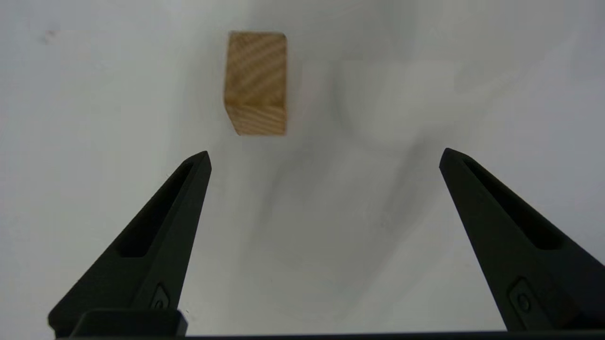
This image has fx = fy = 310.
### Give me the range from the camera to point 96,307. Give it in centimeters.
around 6.3 centimeters

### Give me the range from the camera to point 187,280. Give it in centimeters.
around 21.8 centimeters

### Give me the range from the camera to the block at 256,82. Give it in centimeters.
around 12.9 centimeters

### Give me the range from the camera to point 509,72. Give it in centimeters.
around 14.5 centimeters

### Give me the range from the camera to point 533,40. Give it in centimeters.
around 13.8 centimeters

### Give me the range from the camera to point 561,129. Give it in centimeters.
around 16.0 centimeters

